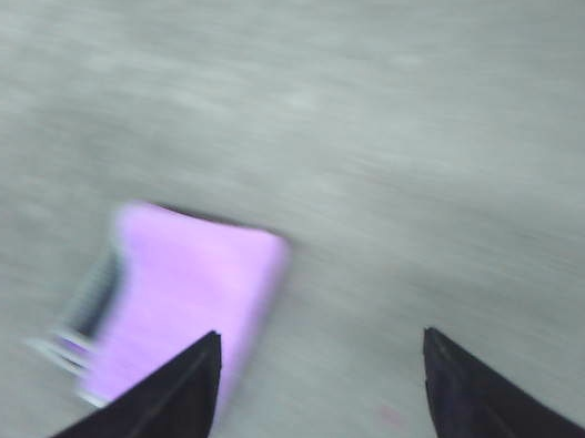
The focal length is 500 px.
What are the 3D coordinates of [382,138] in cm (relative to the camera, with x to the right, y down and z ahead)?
(6.7, -6.1, 37.4)

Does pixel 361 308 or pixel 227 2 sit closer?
pixel 361 308

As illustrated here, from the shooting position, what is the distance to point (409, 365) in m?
0.301

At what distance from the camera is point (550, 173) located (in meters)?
0.339

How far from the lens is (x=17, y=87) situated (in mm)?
459

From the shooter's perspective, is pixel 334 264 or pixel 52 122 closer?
pixel 334 264

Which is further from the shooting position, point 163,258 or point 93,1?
point 93,1

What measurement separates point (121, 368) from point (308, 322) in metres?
0.119

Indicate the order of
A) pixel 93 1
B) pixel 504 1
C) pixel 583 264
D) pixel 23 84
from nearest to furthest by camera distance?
pixel 583 264 < pixel 504 1 < pixel 23 84 < pixel 93 1

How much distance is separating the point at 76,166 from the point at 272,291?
0.196 m

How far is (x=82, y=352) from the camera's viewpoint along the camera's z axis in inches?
12.76

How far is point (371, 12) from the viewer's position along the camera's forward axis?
429 millimetres

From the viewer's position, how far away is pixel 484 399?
8.7 cm

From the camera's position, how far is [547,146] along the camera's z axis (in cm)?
34.8

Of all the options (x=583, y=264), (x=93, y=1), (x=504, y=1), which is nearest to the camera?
(x=583, y=264)

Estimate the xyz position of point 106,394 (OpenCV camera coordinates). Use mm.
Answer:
(-113, 107, 313)

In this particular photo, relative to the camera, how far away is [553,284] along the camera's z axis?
0.307 metres

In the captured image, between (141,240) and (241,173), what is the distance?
3.46 inches

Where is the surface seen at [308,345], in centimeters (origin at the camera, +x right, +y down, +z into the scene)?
(1.0, 8.0, 31.7)

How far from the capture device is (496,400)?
0.087 metres

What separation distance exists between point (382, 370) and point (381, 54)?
0.250m

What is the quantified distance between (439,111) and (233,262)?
19.4 centimetres

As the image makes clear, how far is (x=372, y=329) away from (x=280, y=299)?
0.064 meters
